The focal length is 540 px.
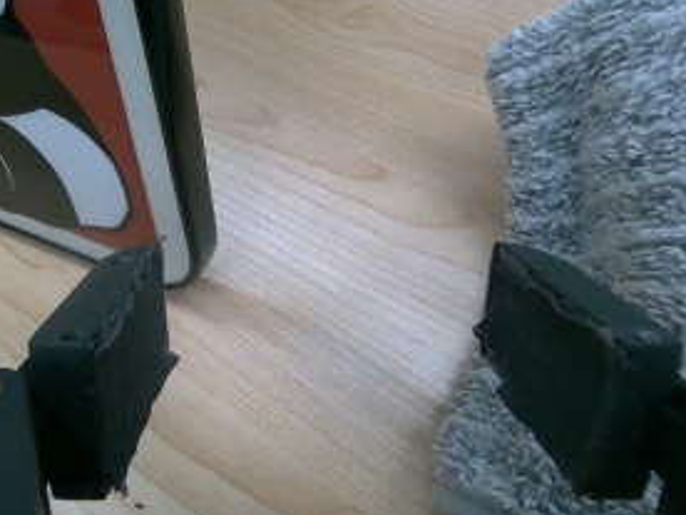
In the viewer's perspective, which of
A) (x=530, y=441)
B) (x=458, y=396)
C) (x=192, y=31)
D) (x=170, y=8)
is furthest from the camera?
(x=192, y=31)

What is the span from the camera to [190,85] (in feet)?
0.369

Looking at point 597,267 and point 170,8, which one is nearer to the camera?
point 170,8

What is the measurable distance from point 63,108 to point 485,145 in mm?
136

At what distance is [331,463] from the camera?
0.157 meters

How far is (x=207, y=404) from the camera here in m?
0.165

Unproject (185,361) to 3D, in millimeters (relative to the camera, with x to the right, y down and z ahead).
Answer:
(-51, 34, 170)

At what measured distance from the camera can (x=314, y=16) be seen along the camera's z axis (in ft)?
0.724

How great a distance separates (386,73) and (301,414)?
0.422ft

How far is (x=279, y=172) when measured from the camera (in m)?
0.194

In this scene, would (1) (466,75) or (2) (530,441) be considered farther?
(1) (466,75)

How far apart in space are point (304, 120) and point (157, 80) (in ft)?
0.341

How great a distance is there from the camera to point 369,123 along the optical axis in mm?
200

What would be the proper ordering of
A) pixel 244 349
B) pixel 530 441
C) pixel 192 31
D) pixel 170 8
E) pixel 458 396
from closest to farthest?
1. pixel 170 8
2. pixel 530 441
3. pixel 458 396
4. pixel 244 349
5. pixel 192 31

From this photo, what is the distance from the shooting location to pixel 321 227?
0.608ft

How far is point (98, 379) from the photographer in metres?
0.065

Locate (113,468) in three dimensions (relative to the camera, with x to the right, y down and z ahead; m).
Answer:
(-0.031, 0.028, 0.070)

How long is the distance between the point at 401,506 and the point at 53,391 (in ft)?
0.377

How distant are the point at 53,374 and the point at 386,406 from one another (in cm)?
11.4

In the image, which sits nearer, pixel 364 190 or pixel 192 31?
pixel 364 190

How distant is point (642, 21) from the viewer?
12.2 centimetres

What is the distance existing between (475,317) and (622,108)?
7.2 cm

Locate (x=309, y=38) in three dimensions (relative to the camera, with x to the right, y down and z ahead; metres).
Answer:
(-0.014, -0.088, 0.217)
